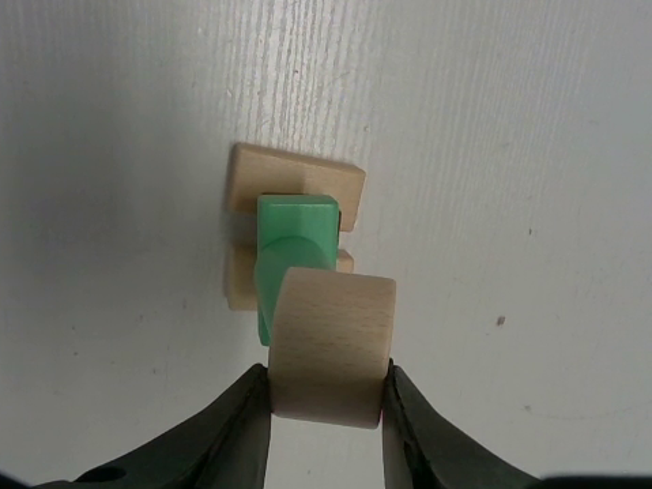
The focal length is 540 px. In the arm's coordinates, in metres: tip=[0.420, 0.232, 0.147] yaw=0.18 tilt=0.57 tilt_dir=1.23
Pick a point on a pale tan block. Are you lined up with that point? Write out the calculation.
Pale tan block: at (260, 170)
Spot straight below the gripper: (327, 375)
Gap right in the picture: about 0.001 m
Gap up in the picture: about 0.039 m
Picture right, in the arm's axes = (cos(yaw), sin(yaw)) = (cos(0.18), sin(0.18)) = (0.984, 0.179)
Picture up, in the arm's axes = (-sin(yaw), cos(yaw)) = (-0.179, 0.984)
Move = gap right * picture right + gap up * picture up = 0.001 * (0.984, 0.179) + 0.039 * (-0.179, 0.984) = (-0.006, 0.039) m
New position = tip + move = (0.420, 0.232) + (-0.006, 0.039) = (0.414, 0.271) m
Length of the move = sqrt((-0.006)^2 + 0.039^2) = 0.039 m
Lined up (within 0.02 m)? 0.039 >= 0.02, so no
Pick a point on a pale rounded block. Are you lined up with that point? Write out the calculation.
Pale rounded block: at (332, 318)
Spot straight below the gripper: (327, 375)
Gap right in the picture: about 0.000 m
Gap up in the picture: about 0.019 m
Picture right, in the arm's axes = (cos(yaw), sin(yaw)) = (cos(0.18), sin(0.18)) = (0.984, 0.179)
Picture up, in the arm's axes = (-sin(yaw), cos(yaw)) = (-0.179, 0.984)
Move = gap right * picture right + gap up * picture up = 0.000 * (0.984, 0.179) + 0.019 * (-0.179, 0.984) = (-0.003, 0.019) m
New position = tip + move = (0.420, 0.232) + (-0.003, 0.019) = (0.417, 0.251) m
Length of the move = sqrt((-0.003)^2 + 0.019^2) = 0.019 m
Lined up (within 0.02 m)? 0.019 < 0.02, so yes
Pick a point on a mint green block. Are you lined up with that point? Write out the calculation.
Mint green block: at (297, 236)
Spot straight below the gripper: (327, 375)
Gap right in the picture: about 0.007 m, ignoring height (the point only appears left of the landing spot because of the viewpoint)
Gap up in the picture: about 0.021 m
Picture right, in the arm's axes = (cos(yaw), sin(yaw)) = (cos(0.18), sin(0.18)) = (0.984, 0.179)
Picture up, in the arm's axes = (-sin(yaw), cos(yaw)) = (-0.179, 0.984)
Move = gap right * picture right + gap up * picture up = 0.007 * (0.984, 0.179) + 0.021 * (-0.179, 0.984) = (0.003, 0.022) m
New position = tip + move = (0.420, 0.232) + (0.003, 0.022) = (0.423, 0.254) m
Length of the move = sqrt(0.003^2 + 0.022^2) = 0.022 m
Lined up (within 0.02 m)? 0.022 >= 0.02, so no
